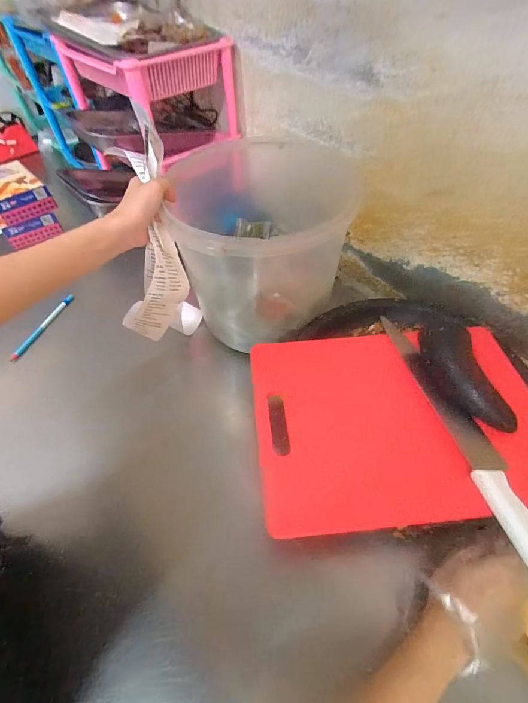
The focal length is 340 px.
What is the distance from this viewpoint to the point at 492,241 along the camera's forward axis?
43.0 cm

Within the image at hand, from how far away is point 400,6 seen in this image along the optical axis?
333 millimetres

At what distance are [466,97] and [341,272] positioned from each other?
1.082 ft

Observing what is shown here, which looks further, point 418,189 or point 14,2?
point 14,2

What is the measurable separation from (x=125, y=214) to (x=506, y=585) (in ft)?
1.81

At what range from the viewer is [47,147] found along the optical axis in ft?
3.30

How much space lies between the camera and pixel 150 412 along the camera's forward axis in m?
0.62

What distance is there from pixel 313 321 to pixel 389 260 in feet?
0.56

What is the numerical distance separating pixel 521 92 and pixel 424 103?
0.10 meters

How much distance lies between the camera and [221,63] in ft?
1.85

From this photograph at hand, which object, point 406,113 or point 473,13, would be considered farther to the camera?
point 406,113

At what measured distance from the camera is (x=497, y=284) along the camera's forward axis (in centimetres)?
45.3

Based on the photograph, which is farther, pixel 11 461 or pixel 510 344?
pixel 11 461

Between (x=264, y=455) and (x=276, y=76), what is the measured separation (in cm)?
56.7

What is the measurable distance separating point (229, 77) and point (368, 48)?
28.7 cm

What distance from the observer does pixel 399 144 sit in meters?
0.46

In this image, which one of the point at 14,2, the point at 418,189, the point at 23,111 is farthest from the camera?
the point at 23,111

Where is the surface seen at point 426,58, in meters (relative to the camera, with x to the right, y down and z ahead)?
(0.173, -0.313, 0.363)

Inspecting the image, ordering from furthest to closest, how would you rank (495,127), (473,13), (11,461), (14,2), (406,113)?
(14,2)
(11,461)
(406,113)
(495,127)
(473,13)

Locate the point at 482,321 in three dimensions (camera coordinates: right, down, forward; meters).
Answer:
(0.321, -0.044, 0.501)

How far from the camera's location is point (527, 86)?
0.32 meters

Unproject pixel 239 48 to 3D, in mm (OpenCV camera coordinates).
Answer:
(-39, -485, 544)

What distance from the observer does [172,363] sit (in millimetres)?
617
